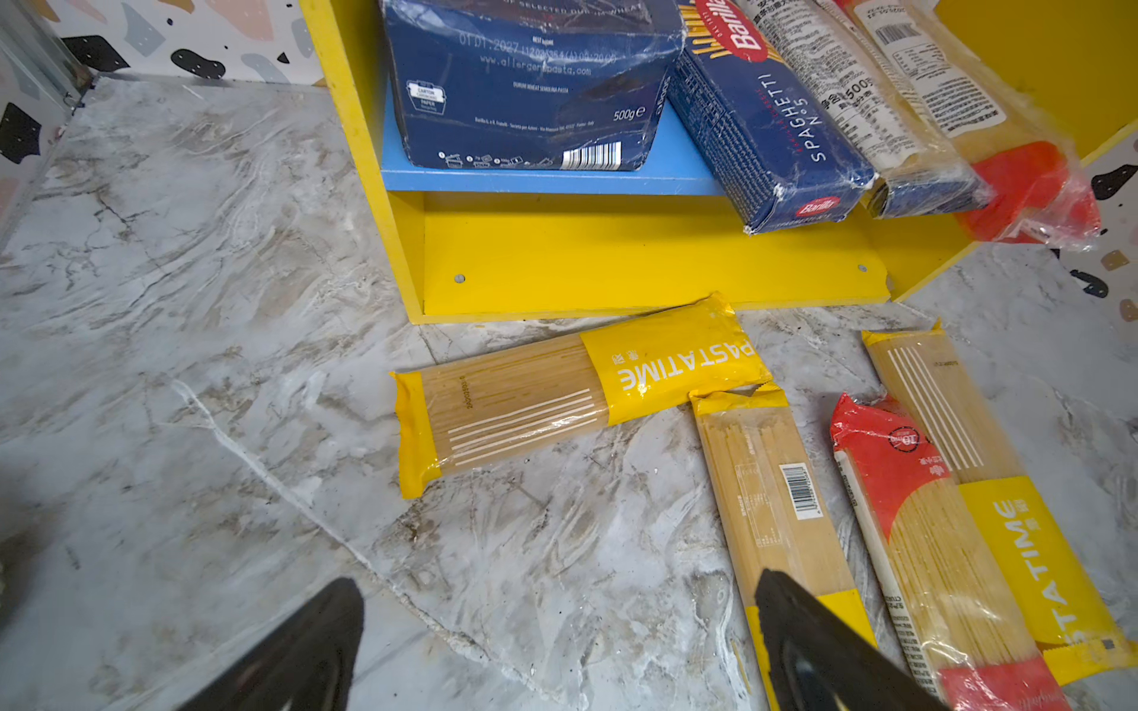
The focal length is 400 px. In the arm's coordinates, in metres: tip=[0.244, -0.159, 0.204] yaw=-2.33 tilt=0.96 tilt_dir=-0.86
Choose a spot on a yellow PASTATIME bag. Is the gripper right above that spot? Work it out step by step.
Yellow PASTATIME bag: at (780, 534)
Where the gripper would land: (514, 605)
Gap right in the image ≈ 0.184 m
Gap up in the image ≈ 0.038 m
Image right, in the arm's axes = (cos(yaw), sin(yaw)) = (cos(-2.33), sin(-2.33)) = (-0.688, -0.725)
Image up, in the arm's axes = (-sin(yaw), cos(yaw)) = (0.725, -0.688)
Move = gap right × image right + gap up × image up = 0.184 × (-0.688, -0.725) + 0.038 × (0.725, -0.688) = (-0.099, -0.160) m
Target = tip + move = (0.244, -0.159) + (-0.099, -0.160) = (0.145, -0.319) m
Length of the move = √((-0.099)² + (-0.160)²) = 0.188 m
Lined up (within 0.02 m)? 0.188 ≥ 0.02, so no
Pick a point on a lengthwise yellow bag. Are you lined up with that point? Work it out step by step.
Lengthwise yellow bag: at (483, 408)
Where the gripper would land: (514, 605)
Gap right in the image ≈ -0.029 m
Gap up in the image ≈ 0.118 m
Image right, in the arm's axes = (cos(yaw), sin(yaw)) = (cos(-2.33), sin(-2.33)) = (-0.688, -0.725)
Image up, in the arm's axes = (-sin(yaw), cos(yaw)) = (0.725, -0.688)
Move = gap right × image right + gap up × image up = -0.029 × (-0.688, -0.725) + 0.118 × (0.725, -0.688) = (0.106, -0.060) m
Target = tip + move = (0.244, -0.159) + (0.106, -0.060) = (0.350, -0.219) m
Length of the move = √(0.106² + (-0.060)²) = 0.122 m
Lined up (within 0.02 m)? 0.122 ≥ 0.02, so no
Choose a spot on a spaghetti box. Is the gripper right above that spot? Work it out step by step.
Spaghetti box: at (527, 85)
Where the gripper would land: (514, 605)
Gap right in the image ≈ -0.013 m, after correcting for the viewing angle (in raw pixels, the point is right of the landing spot)
Gap up in the image ≈ 0.200 m
Image right, in the arm's axes = (cos(yaw), sin(yaw)) = (cos(-2.33), sin(-2.33)) = (-0.688, -0.725)
Image up, in the arm's axes = (-sin(yaw), cos(yaw)) = (0.725, -0.688)
Move = gap right × image right + gap up × image up = -0.013 × (-0.688, -0.725) + 0.200 × (0.725, -0.688) = (0.154, -0.128) m
Target = tip + move = (0.244, -0.159) + (0.154, -0.128) = (0.398, -0.287) m
Length of the move = √(0.154² + (-0.128)²) = 0.200 m
Lined up (within 0.02 m)? 0.200 ≥ 0.02, so no
